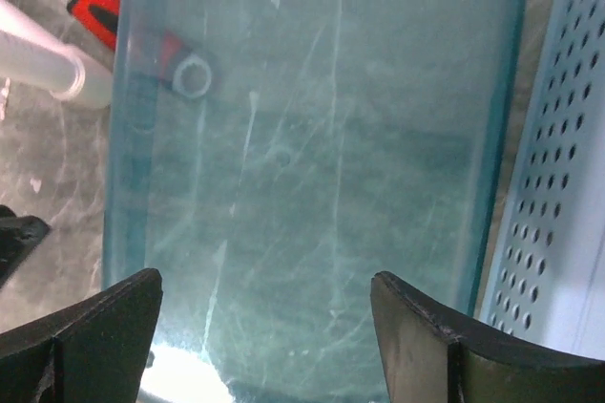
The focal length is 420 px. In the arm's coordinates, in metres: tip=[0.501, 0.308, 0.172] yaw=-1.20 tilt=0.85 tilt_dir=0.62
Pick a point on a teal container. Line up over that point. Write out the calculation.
Teal container: at (301, 180)
Where the gripper would land: (333, 242)
Gap right in the picture ~ -0.023 m
Gap up in the picture ~ 0.045 m
Picture right, in the arm's axes = (cos(yaw), sin(yaw)) = (cos(-1.20), sin(-1.20)) = (0.362, -0.932)
Picture up, in the arm's axes = (-sin(yaw), cos(yaw)) = (0.932, 0.362)
Move = gap right * picture right + gap up * picture up = -0.023 * (0.362, -0.932) + 0.045 * (0.932, 0.362) = (0.034, 0.038) m
Target = tip + move = (0.501, 0.308) + (0.034, 0.038) = (0.535, 0.346) m
Length of the move = sqrt(0.034**2 + 0.038**2) = 0.051 m
Lined up already (within 0.02 m)? 0.051 >= 0.02, so no
